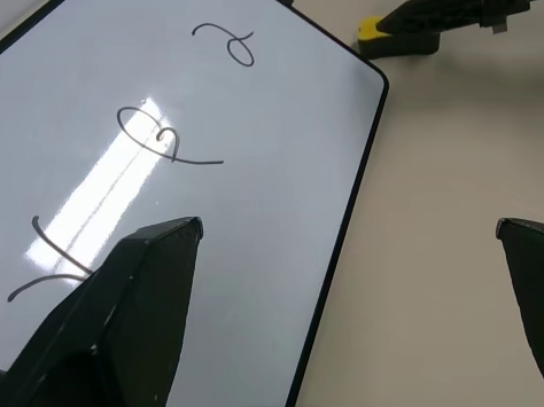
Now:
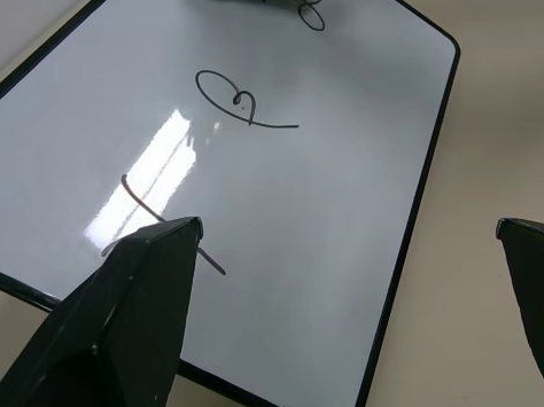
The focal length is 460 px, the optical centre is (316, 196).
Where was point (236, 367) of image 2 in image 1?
hidden
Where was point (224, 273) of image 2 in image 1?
hidden
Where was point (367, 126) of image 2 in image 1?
[294, 158]
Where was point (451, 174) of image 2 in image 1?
[378, 202]
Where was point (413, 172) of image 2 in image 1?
[340, 201]
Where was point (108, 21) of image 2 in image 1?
[27, 59]
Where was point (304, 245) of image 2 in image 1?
[227, 278]
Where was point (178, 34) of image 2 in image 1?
[101, 72]
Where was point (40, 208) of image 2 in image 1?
out of view
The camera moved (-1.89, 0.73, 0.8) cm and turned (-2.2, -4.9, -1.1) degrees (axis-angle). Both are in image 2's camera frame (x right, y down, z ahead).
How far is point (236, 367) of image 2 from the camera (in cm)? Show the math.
Same point in image 1: hidden, so can't triangulate
Estimated depth ~ 18.1 cm
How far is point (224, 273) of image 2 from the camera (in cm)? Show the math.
Same point in image 1: hidden, so can't triangulate
Estimated depth ~ 19.4 cm
